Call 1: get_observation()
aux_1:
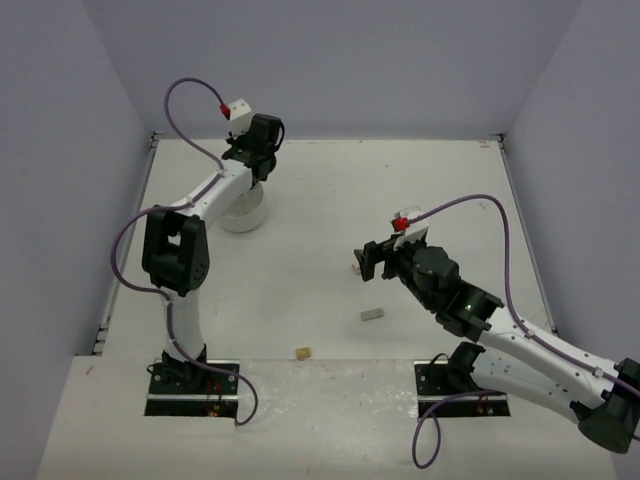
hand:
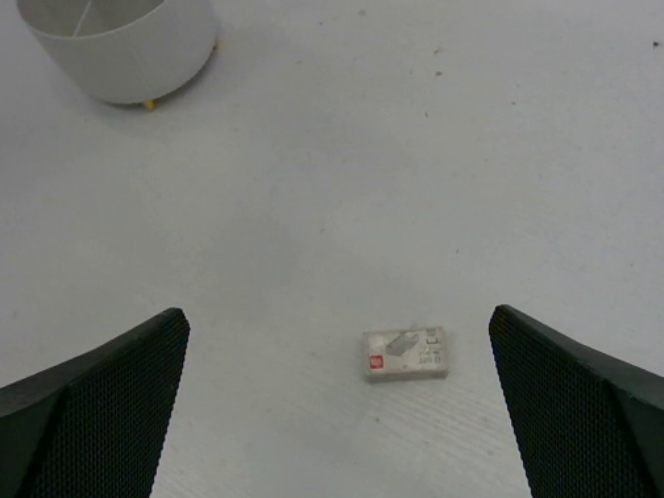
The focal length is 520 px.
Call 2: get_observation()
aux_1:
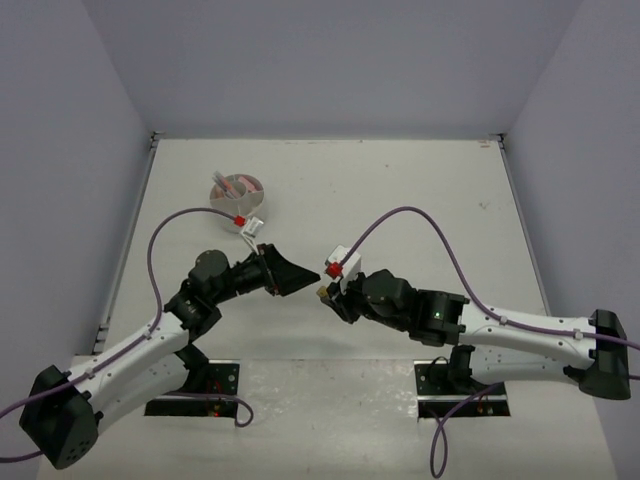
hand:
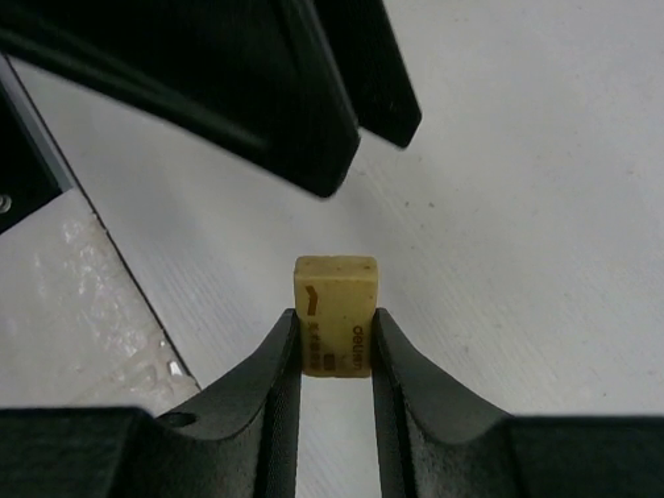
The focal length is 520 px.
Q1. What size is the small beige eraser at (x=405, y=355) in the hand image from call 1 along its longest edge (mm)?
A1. Around 53 mm

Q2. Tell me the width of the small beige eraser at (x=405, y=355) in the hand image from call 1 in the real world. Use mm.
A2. Around 30 mm

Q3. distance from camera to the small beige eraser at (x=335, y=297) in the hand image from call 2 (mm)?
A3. Around 133 mm

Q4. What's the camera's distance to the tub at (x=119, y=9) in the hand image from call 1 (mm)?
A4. Around 417 mm

